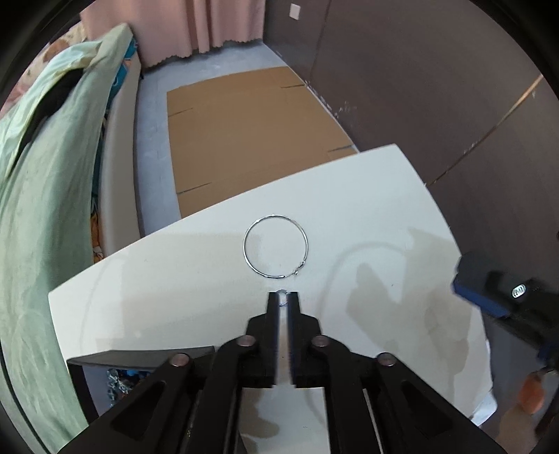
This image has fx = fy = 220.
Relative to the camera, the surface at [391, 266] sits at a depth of 6.6 in.
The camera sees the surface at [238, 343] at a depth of 3.0 in.
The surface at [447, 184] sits 17.2 in from the camera.
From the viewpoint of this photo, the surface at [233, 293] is 6.0 in away.
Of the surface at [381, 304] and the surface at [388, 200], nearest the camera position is the surface at [381, 304].
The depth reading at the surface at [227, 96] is 31.0 in.
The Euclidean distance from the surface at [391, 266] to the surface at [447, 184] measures 18.8 in.
